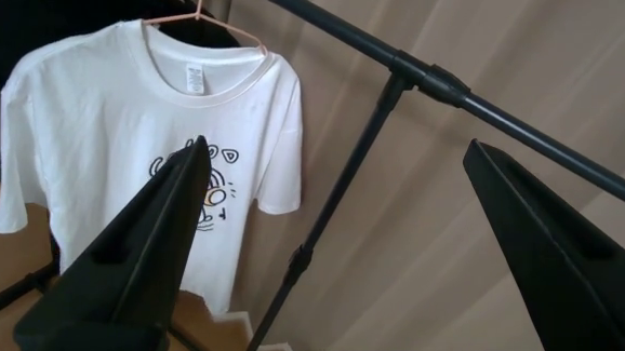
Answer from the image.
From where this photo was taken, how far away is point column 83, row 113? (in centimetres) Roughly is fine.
roughly 50 cm
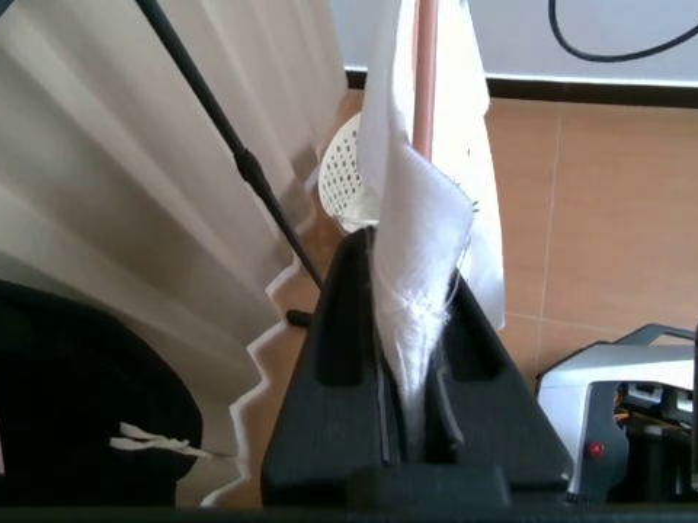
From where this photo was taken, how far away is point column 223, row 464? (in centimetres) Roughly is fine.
roughly 123 cm
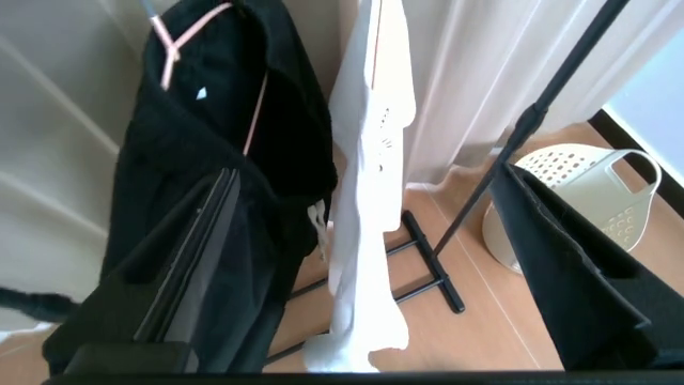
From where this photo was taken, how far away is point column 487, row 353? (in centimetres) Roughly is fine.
roughly 109 cm
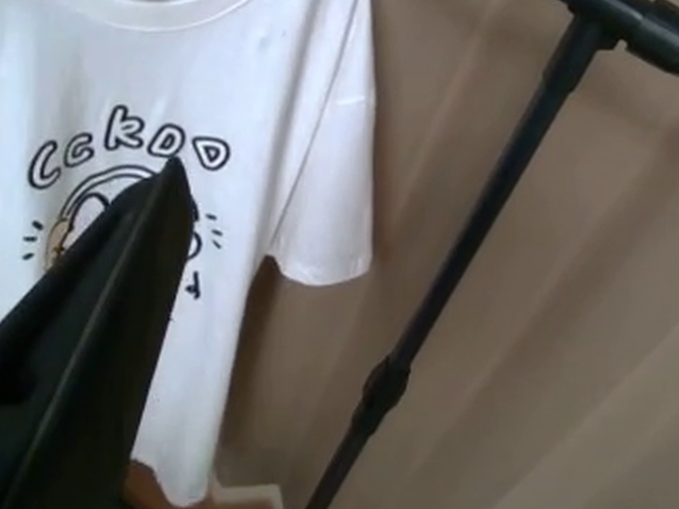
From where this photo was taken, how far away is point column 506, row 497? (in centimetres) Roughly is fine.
roughly 96 cm
